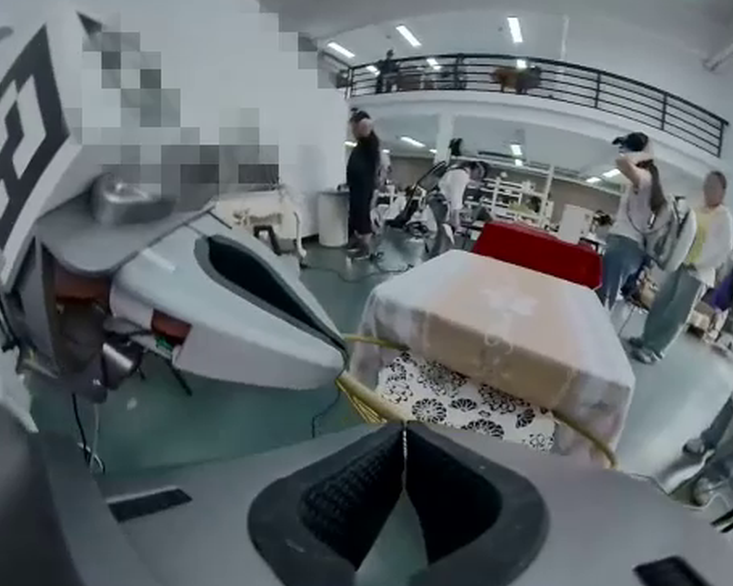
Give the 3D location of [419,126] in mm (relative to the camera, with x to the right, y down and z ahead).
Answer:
(991, -3446, 4364)

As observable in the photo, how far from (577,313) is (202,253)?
0.79 meters

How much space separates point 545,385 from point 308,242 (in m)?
3.35

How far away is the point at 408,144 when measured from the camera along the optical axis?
188.69 inches

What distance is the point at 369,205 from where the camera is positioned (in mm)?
2733

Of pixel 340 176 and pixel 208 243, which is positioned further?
pixel 340 176

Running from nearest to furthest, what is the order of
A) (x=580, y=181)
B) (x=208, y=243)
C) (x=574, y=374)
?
(x=208, y=243)
(x=574, y=374)
(x=580, y=181)

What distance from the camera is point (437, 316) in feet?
1.65

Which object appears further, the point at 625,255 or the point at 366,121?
the point at 366,121

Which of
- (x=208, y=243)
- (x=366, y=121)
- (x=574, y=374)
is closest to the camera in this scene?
(x=208, y=243)

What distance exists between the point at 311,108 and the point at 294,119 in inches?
14.56

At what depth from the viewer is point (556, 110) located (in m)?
2.55

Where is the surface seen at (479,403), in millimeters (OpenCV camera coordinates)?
(263, 265, 504)

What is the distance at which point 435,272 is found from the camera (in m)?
0.73

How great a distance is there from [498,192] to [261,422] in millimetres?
4779

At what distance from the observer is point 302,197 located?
111.61 inches

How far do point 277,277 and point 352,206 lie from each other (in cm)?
287.2

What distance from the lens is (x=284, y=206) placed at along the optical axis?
2494 mm

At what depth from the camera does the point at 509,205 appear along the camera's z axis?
3.77 m

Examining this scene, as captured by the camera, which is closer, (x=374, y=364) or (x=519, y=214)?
(x=374, y=364)

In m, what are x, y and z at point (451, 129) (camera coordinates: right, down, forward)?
(1.489, -3.070, 3.849)

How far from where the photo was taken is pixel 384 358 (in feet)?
2.14

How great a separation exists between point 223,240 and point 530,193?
481.9 cm
